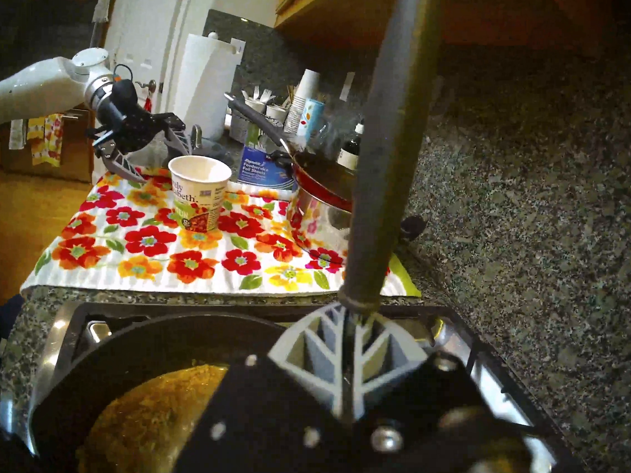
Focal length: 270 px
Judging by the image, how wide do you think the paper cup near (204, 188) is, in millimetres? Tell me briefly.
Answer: Roughly 71 mm.
